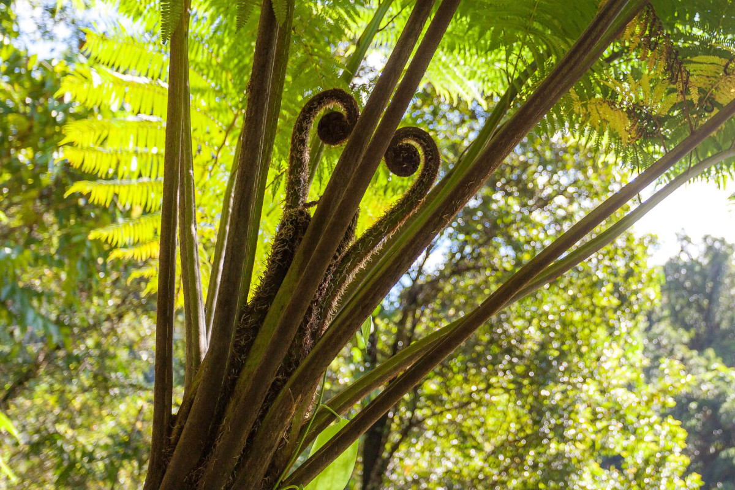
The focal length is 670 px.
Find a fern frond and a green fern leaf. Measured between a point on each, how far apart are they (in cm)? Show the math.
Fern frond: at (114, 162), depth: about 147.6 cm
Green fern leaf: at (122, 192), depth: about 147.7 cm
Difference across the image: about 6.6 cm
Depth difference = 147.7 - 147.6 = 0.1 cm
Distance = sqrt(difference across the image^2 + depth difference^2) = sqrt(6.6^2 + 0.1^2) = 6.6 cm
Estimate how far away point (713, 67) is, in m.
0.957
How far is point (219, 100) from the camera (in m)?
1.453
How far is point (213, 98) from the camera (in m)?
1.429
